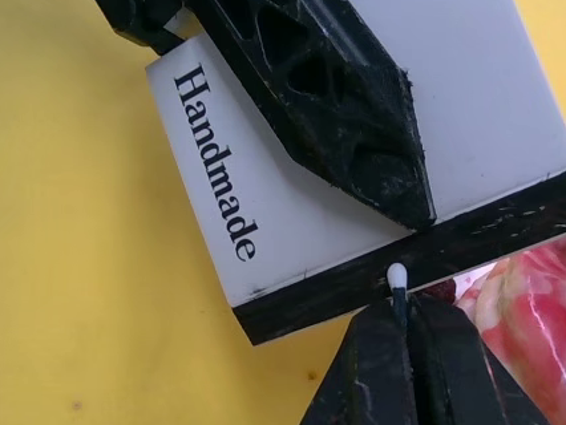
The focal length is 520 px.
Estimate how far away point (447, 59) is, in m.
0.111
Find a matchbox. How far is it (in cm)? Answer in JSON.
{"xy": [266, 215], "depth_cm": 12.2}
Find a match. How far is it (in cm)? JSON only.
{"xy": [397, 276], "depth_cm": 11.2}
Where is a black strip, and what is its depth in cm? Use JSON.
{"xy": [439, 254], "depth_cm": 11.5}
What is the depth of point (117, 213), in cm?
18.1
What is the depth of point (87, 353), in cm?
15.5
